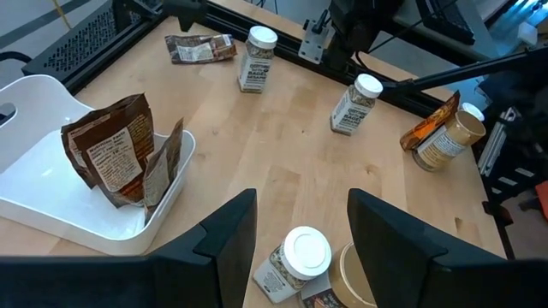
Prompt: If the white-topped jar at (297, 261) started tipping sideways toward the dark brown packet at (124, 133), which side of the white-topped jar, left or right as the camera sees it, would need a brace?
Response: Left.

Prompt: Suppose the white-topped jar is rotated so it points at the dark brown packet at (124, 133). Does it then point right or left in the camera's view?
Response: Left.

Prompt: Reading the photo right to left like a line of Arabic text, do you come to the white tray at (48, 200) after or before the photo's centre?
Response: After.

Prompt: If you slide a sheet of paper up over the printed photo from its bottom edge, which of the white-topped jar or the dark brown packet at (124, 133) gets hidden first?
Response: The white-topped jar.

Prompt: If a loop walks image rows from top to bottom, which of the dark brown packet at (124, 133) or the white-topped jar does it hit first?
Response: The dark brown packet.

